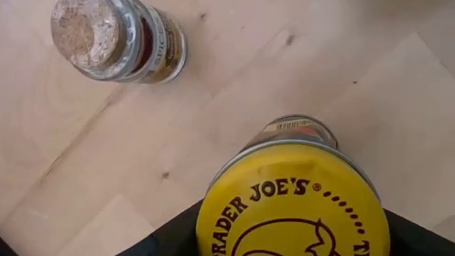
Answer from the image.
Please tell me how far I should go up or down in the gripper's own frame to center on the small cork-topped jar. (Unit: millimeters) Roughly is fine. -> up 63mm
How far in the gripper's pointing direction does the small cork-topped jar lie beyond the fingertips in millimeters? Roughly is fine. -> 33mm
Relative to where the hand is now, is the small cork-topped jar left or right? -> left
